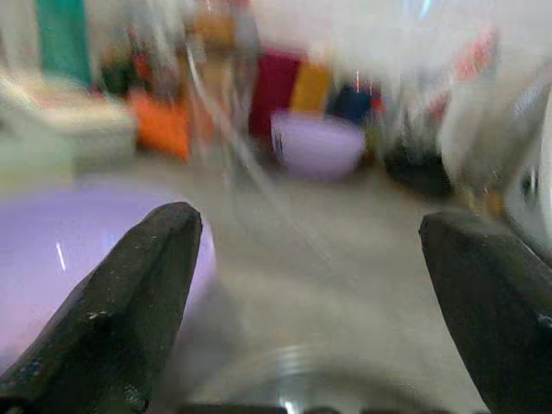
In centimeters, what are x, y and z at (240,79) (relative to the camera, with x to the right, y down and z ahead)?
(-3.7, -12.9, 37.0)

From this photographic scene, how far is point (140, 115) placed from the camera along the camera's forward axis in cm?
49.8

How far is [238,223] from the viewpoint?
35.2 cm

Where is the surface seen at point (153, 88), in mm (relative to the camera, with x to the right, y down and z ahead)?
(-214, -198, 613)

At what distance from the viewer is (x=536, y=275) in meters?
0.07

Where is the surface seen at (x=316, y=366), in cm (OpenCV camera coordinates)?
(2.0, 8.1, 17.2)

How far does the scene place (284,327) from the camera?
0.23 metres

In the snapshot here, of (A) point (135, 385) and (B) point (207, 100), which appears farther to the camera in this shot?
(B) point (207, 100)

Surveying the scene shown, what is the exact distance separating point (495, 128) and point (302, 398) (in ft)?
1.75

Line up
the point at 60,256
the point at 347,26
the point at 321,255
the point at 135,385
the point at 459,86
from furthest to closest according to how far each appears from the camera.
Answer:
the point at 347,26 → the point at 459,86 → the point at 321,255 → the point at 60,256 → the point at 135,385

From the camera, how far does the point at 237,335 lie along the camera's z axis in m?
0.22

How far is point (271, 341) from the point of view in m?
0.22

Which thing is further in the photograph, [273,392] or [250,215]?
[250,215]

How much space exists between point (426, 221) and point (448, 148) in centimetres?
49.4

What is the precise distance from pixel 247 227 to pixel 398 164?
0.29 meters

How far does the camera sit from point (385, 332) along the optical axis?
24.6 cm

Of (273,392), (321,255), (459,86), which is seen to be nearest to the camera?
(273,392)

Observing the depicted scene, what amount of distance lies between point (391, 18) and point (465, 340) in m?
0.62

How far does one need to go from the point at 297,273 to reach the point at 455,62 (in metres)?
0.46

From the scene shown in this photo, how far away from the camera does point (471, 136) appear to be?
533 mm

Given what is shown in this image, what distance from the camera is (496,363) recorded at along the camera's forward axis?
0.07m

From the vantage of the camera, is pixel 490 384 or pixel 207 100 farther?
pixel 207 100

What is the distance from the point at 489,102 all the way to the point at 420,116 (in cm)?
9.8
